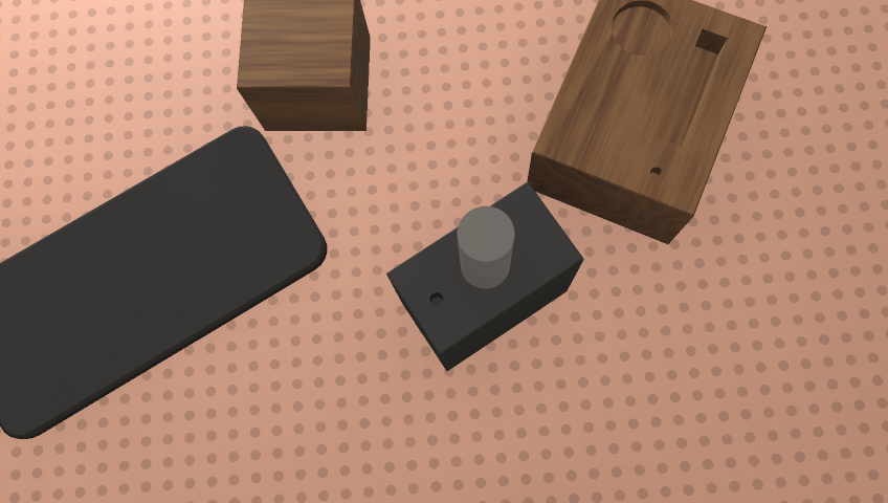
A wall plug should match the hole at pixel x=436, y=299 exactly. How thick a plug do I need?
0.5 cm
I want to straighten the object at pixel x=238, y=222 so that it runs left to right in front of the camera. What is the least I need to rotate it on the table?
32 deg
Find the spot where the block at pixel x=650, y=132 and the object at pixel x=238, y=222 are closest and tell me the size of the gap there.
9.2 cm
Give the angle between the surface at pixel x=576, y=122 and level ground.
0 deg
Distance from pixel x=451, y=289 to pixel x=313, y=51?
11.8 cm
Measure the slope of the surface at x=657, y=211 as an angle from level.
90 deg
